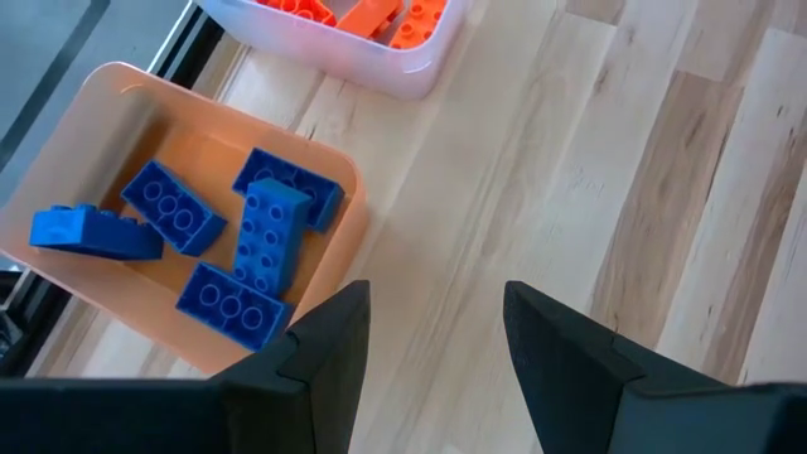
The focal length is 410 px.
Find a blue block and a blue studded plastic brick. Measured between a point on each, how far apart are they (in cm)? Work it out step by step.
Blue block: pixel (172, 208), depth ~ 27.0 cm
Blue studded plastic brick: pixel (265, 165), depth ~ 26.6 cm
Difference across the image ~ 6.9 cm
Depth difference = 27.0 - 26.6 = 0.4 cm
Total distance = sqrt(difference across the image**2 + depth difference**2) = sqrt(6.9**2 + 0.4**2) = 6.9 cm
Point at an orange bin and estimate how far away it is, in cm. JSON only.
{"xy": [135, 120], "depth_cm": 27.9}
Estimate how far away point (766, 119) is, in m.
0.257
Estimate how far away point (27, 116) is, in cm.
140.2
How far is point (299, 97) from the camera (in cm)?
29.9
